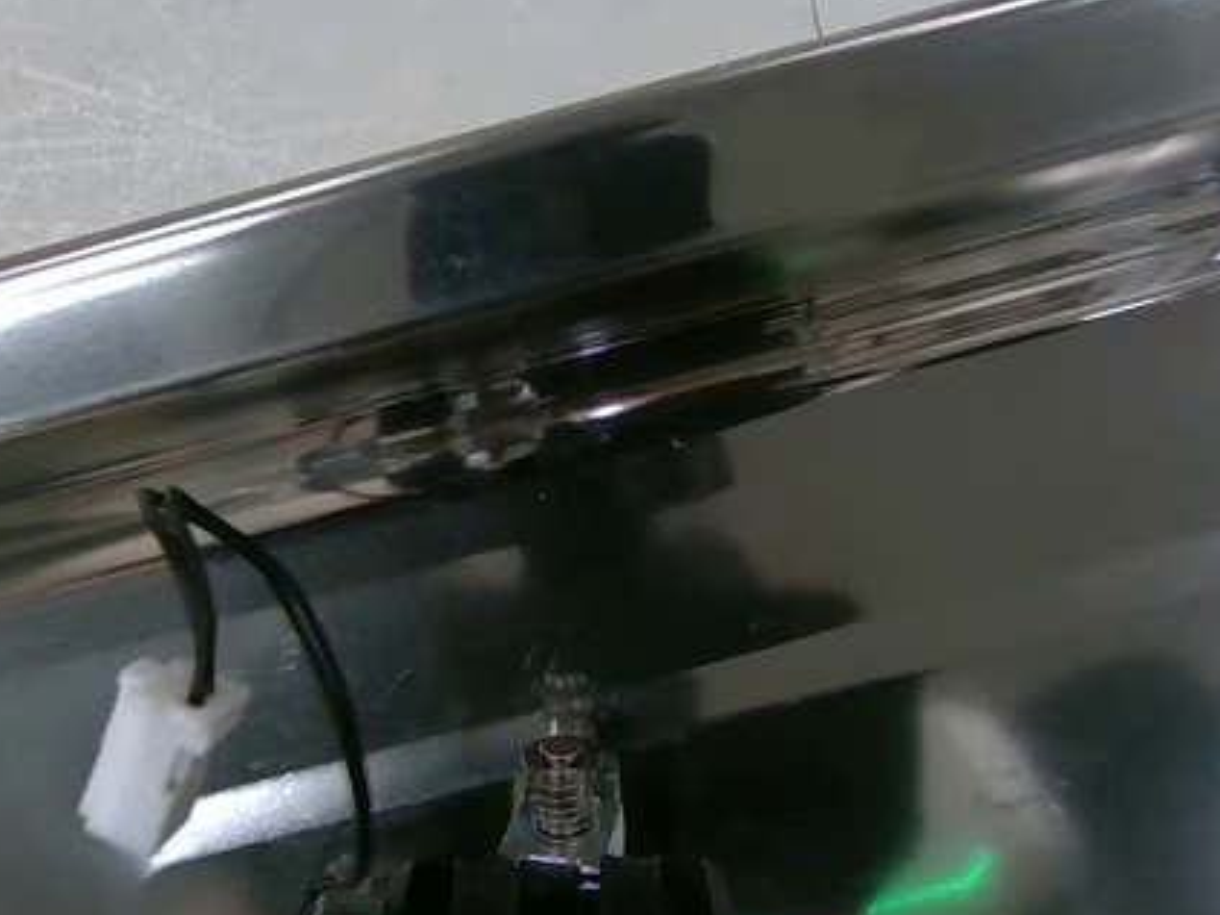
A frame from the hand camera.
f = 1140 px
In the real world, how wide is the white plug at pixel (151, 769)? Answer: 1.1 centimetres.
